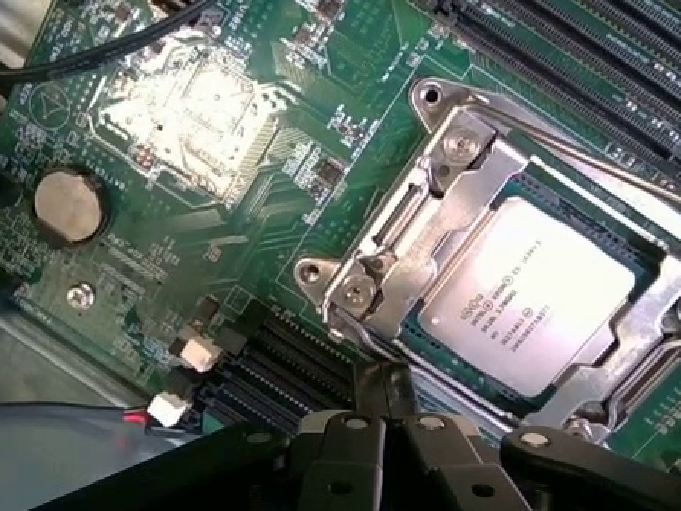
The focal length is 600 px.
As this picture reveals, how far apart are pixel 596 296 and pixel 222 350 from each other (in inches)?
3.71

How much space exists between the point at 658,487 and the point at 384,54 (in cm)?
10.5

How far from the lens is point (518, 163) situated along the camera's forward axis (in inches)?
5.47

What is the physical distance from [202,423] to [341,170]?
0.083 metres

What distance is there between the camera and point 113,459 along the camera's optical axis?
6.42 inches

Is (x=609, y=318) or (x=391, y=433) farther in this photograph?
(x=609, y=318)

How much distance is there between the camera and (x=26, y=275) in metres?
0.178

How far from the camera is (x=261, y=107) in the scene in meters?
0.152

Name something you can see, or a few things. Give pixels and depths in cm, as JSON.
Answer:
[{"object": "cpu", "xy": [530, 293], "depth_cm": 14.8}]

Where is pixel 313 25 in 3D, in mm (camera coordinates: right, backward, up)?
(-7, -144, 56)

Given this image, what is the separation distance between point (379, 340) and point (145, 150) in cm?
8.1

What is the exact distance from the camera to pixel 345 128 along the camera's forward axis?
150 mm

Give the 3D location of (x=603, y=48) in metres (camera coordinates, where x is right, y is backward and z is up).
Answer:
(0.059, -0.132, 0.046)

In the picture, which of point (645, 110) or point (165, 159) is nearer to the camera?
point (645, 110)

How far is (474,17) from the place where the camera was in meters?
0.133

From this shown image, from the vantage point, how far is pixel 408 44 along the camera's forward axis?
142 millimetres

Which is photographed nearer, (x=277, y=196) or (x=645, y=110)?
(x=645, y=110)

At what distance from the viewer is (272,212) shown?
160mm
